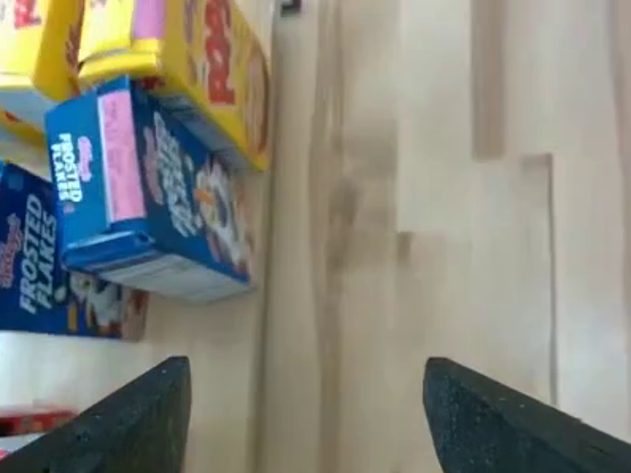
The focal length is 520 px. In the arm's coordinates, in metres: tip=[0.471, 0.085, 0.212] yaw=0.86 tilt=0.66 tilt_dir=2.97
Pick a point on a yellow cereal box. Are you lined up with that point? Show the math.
Yellow cereal box: pixel (23, 70)
Spot straight below the gripper: (415, 389)
Error right in the image: about -0.137 m
Error up in the image: about 0.134 m
Image right, in the arm's axes = (cos(yaw), sin(yaw)) = (cos(0.86), sin(0.86)) = (0.652, 0.758)
Image up, in the arm's axes = (-sin(yaw), cos(yaw)) = (-0.758, 0.652)
Move = error right * image right + error up * image up = -0.137 * (0.652, 0.758) + 0.134 * (-0.758, 0.652) = (-0.191, -0.016) m
Target = tip + move = (0.471, 0.085) + (-0.191, -0.016) = (0.280, 0.069) m
Length of the move = sqrt((-0.191)^2 + (-0.016)^2) = 0.192 m
Lined up (within 0.02 m)? 0.192 >= 0.02, so no
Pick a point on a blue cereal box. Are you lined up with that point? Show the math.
Blue cereal box: pixel (150, 199)
Spot straight below the gripper: (415, 389)
Error right in the image: about -0.076 m
Error up in the image: about 0.070 m
Image right, in the arm's axes = (cos(yaw), sin(yaw)) = (cos(0.86), sin(0.86)) = (0.652, 0.758)
Image up, in the arm's axes = (-sin(yaw), cos(yaw)) = (-0.758, 0.652)
Move = error right * image right + error up * image up = -0.076 * (0.652, 0.758) + 0.070 * (-0.758, 0.652) = (-0.103, -0.012) m
Target = tip + move = (0.471, 0.085) + (-0.103, -0.012) = (0.368, 0.073) m
Length of the move = sqrt((-0.103)^2 + (-0.012)^2) = 0.104 m
Lined up (within 0.02 m)? 0.104 >= 0.02, so no
